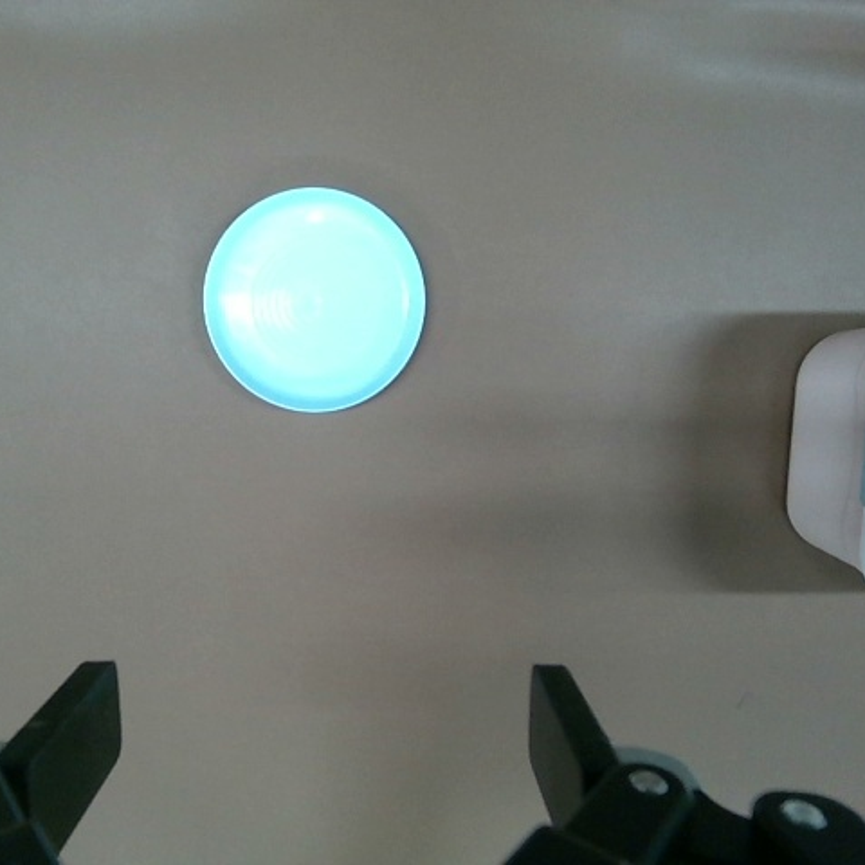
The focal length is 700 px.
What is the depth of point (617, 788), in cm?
10.5
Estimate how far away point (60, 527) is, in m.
0.618
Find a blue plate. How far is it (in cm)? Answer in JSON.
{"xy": [316, 289], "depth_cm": 59.3}
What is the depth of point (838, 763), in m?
0.675
